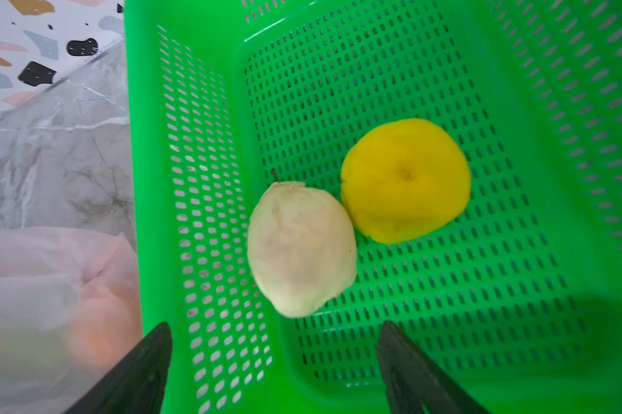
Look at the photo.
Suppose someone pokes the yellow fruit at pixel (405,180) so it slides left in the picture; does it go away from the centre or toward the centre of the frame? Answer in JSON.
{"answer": "toward the centre"}
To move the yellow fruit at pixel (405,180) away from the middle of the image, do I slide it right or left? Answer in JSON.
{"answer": "right"}
